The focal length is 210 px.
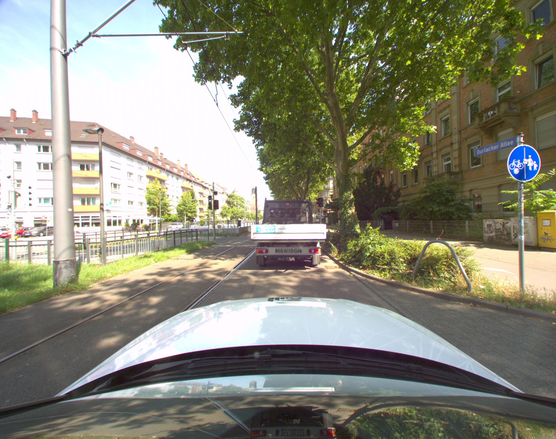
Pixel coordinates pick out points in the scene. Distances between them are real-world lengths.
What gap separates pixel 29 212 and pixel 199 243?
41926 millimetres

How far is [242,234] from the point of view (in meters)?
20.8

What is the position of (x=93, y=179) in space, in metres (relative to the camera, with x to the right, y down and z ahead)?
(-32.19, -6.46, 35.48)

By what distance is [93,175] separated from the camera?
3498 cm

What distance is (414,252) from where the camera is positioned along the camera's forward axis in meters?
5.12

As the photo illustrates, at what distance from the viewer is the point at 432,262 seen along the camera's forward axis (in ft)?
15.3

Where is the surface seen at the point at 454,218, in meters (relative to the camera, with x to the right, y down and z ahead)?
(11.75, -0.01, 14.20)

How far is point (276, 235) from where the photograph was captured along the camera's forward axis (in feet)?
19.2

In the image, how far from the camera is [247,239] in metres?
16.4

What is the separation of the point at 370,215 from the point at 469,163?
36.3 ft

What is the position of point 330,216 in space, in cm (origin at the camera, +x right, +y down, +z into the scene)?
(931, -29, 4011)

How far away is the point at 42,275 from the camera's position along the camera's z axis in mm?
5407

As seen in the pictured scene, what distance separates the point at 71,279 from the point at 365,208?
24.5 meters

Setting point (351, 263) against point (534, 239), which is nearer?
point (351, 263)

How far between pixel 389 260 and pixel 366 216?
72.6 ft

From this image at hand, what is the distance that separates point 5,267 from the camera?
631cm

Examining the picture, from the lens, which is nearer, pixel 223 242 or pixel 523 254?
pixel 523 254

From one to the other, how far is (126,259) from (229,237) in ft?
35.3

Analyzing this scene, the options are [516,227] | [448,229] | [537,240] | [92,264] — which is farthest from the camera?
[448,229]

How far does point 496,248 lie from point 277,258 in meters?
8.32

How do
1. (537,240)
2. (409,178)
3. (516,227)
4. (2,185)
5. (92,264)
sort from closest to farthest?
(92,264), (537,240), (516,227), (409,178), (2,185)

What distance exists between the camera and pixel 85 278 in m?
5.35

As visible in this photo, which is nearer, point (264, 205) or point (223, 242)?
point (264, 205)
